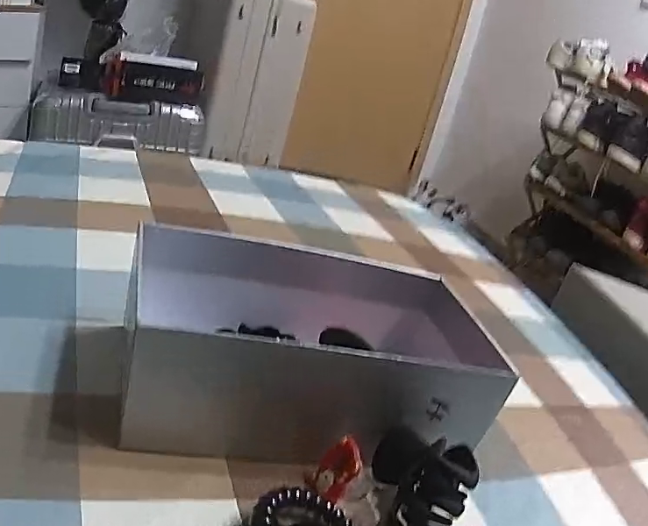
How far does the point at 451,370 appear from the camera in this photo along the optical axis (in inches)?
9.13

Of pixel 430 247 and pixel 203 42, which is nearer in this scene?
pixel 430 247

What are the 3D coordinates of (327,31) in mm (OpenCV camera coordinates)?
(67, -990, 2167)

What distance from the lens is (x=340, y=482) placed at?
0.216 meters

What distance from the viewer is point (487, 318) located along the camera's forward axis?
0.476 meters

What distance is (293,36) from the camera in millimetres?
1616

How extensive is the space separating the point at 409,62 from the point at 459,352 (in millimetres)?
2319

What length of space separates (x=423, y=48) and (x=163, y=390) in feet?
8.094

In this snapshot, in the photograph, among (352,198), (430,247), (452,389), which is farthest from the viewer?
(352,198)

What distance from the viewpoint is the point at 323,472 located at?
0.734 ft

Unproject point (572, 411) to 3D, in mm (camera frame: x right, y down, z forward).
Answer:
(201, 102, 384)

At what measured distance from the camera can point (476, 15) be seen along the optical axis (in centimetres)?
235.1

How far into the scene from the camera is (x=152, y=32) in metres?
1.598

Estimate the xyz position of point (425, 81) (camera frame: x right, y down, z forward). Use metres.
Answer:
(0.514, -0.867, 2.447)

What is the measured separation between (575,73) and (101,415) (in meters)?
1.801

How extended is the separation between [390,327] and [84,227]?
0.235 meters

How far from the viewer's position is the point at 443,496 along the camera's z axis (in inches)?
7.79

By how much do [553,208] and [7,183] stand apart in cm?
180.0

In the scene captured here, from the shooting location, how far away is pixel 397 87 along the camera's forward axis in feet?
7.904

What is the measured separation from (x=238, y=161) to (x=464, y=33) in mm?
1405

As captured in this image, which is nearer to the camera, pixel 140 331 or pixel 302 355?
pixel 140 331

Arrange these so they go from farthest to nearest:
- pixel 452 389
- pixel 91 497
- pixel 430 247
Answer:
1. pixel 430 247
2. pixel 452 389
3. pixel 91 497

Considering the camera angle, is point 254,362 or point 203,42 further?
point 203,42
